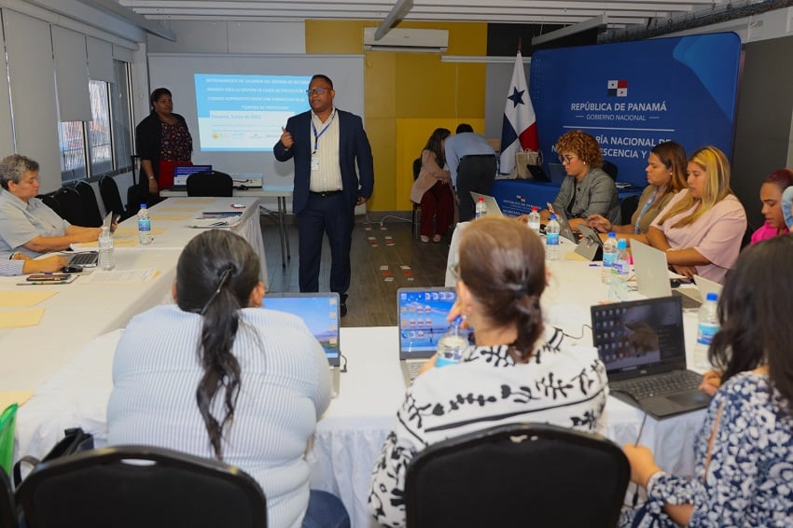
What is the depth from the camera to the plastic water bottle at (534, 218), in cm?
383.0
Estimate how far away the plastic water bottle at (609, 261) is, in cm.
323.8
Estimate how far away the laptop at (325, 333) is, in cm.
207.4
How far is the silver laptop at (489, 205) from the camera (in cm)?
423.8
